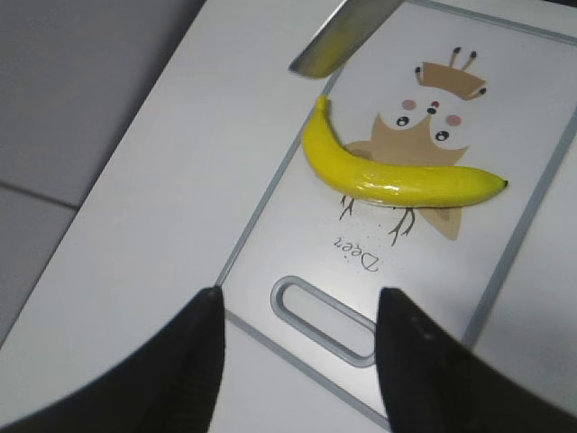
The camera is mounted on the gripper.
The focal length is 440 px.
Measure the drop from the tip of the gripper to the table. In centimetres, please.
I'd estimate 28 cm.
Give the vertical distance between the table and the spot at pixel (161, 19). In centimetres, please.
It's 3 cm up.
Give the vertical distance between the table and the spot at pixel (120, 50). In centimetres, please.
Its height is 6 cm.
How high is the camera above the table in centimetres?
It's 40 cm up.
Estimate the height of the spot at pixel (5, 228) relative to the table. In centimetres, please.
Its height is 6 cm.
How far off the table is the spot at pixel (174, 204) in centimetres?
It's 0 cm up.
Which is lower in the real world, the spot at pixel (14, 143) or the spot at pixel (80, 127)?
The spot at pixel (80, 127) is lower.
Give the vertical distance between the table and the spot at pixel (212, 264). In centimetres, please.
It's 0 cm up.
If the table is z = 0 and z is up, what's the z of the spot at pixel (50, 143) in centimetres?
It's 7 cm up.
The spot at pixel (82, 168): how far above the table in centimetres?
Its height is 2 cm.
